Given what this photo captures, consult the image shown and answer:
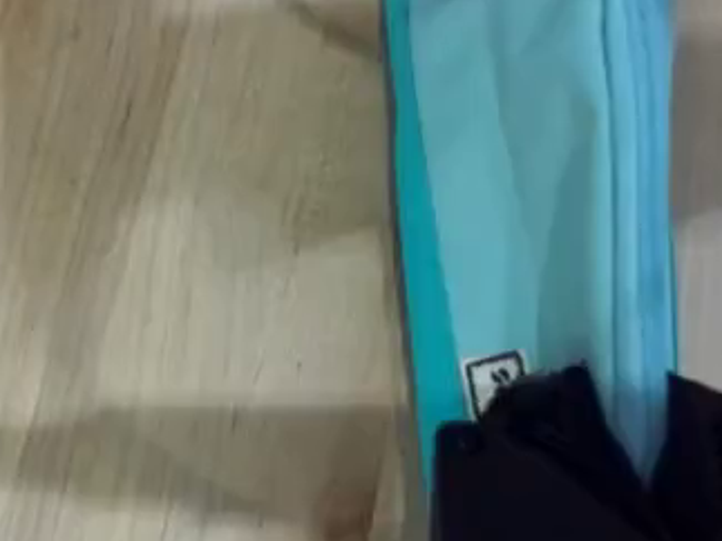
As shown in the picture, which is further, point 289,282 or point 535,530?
point 289,282

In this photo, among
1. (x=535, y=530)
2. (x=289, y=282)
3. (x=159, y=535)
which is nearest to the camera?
(x=535, y=530)

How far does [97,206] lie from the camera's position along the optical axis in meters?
0.27

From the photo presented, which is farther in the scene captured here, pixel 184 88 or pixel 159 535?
pixel 184 88

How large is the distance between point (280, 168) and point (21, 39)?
3.68 inches

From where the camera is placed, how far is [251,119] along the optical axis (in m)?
0.28

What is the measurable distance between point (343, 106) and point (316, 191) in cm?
3.2

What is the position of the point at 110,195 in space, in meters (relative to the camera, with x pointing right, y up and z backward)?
(-0.079, 0.023, -0.269)

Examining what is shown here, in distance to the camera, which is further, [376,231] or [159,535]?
[376,231]

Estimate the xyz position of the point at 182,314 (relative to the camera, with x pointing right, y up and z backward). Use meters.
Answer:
(-0.056, -0.014, -0.260)

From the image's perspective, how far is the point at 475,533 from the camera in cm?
11.9

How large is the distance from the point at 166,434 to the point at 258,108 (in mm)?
111

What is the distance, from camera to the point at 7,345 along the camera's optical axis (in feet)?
0.83

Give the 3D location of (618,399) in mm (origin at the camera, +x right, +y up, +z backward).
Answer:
(53, -26, -163)

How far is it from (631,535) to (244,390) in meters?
0.16

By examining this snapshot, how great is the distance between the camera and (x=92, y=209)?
0.27m

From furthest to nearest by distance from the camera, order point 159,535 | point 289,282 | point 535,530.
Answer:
point 289,282 > point 159,535 > point 535,530

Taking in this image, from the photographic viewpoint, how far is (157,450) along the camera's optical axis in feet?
0.81

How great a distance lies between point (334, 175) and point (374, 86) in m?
0.04

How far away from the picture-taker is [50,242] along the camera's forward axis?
263 mm

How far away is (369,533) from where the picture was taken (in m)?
0.25

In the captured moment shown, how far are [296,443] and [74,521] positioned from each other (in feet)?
0.22

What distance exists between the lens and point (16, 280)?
0.850 feet
